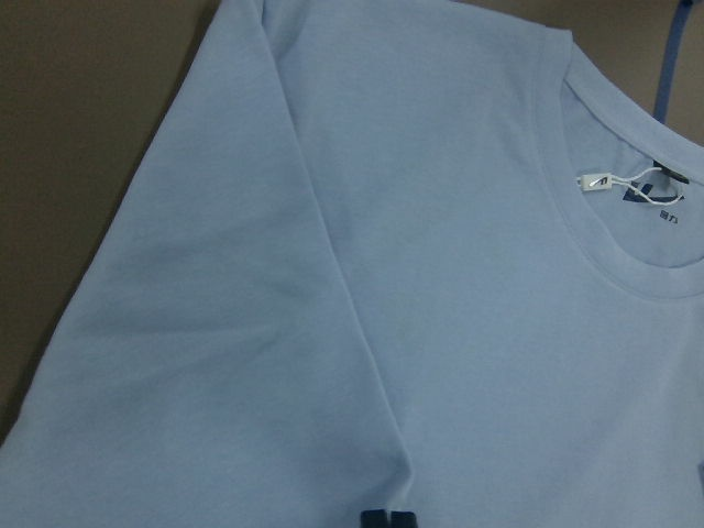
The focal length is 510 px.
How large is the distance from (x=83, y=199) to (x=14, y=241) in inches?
0.97

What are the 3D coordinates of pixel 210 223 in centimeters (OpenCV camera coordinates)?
(-5.2, -1.6, 18.9)

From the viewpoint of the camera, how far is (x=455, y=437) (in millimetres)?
223

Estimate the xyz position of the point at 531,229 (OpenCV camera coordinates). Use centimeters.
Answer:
(8.6, -1.8, 24.6)

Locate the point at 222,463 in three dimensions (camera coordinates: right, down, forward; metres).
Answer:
(-0.047, 0.071, 0.184)

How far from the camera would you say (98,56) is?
0.18 m

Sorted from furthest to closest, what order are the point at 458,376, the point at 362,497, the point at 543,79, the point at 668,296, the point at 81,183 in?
the point at 668,296 → the point at 543,79 → the point at 458,376 → the point at 362,497 → the point at 81,183

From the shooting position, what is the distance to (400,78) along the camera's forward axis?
22.5cm

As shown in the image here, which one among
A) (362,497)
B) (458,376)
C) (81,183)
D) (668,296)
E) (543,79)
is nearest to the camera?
(81,183)

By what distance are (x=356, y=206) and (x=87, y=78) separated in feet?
0.35

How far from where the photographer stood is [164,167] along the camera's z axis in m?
0.18

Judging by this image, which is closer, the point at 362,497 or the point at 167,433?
the point at 167,433

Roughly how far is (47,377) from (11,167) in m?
0.07

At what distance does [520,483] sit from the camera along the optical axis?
0.771 ft

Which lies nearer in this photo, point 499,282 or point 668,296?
point 499,282

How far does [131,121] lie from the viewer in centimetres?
18.2

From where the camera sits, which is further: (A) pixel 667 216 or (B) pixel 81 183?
(A) pixel 667 216

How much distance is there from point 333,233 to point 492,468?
0.417 ft

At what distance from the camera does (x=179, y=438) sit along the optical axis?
17.9 cm

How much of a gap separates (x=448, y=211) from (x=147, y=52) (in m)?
0.14

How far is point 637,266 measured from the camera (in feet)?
0.89

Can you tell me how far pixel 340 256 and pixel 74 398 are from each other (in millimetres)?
107

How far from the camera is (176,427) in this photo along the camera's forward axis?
0.588 ft
